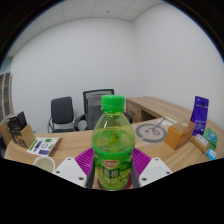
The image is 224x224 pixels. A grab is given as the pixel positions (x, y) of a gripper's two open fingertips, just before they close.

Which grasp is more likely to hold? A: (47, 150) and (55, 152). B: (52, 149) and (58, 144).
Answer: A

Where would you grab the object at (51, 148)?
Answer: [[51, 146], [57, 151]]

